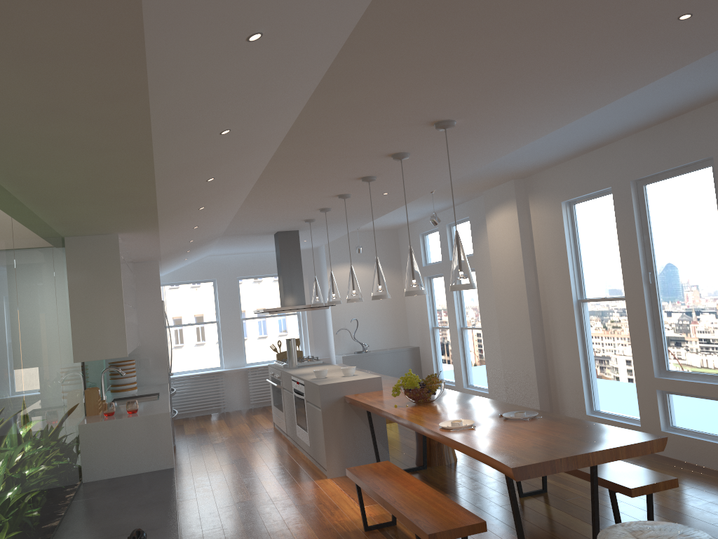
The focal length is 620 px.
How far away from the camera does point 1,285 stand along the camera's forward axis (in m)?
2.88

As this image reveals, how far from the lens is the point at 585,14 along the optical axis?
93.1 inches

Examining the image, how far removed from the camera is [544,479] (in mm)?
4587

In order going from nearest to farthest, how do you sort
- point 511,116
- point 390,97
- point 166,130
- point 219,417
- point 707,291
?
1. point 166,130
2. point 390,97
3. point 511,116
4. point 707,291
5. point 219,417

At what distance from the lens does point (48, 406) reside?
3.75 metres

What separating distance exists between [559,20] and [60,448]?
3.80m

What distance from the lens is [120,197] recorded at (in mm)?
3602

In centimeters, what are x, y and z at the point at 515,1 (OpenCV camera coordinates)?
(55, -95, 220)

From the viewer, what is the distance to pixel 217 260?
10192mm

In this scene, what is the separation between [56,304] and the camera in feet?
14.1

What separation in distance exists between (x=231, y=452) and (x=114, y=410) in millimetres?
2204

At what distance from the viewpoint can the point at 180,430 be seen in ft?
28.7

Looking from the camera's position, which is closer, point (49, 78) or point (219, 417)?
point (49, 78)

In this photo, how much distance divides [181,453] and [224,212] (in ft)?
10.5

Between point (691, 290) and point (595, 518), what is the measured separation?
2.38 m

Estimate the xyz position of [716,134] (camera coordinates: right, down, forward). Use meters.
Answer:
(2.58, -0.97, 4.47)

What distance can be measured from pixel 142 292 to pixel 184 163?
4573 mm

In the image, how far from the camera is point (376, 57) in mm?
2576

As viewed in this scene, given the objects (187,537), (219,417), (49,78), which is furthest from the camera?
(219,417)

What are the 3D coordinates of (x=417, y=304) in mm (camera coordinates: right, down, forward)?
(943, 570, 10018)

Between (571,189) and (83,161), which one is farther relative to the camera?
(571,189)

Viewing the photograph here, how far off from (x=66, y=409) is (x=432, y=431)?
257 cm

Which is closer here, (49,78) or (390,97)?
(49,78)
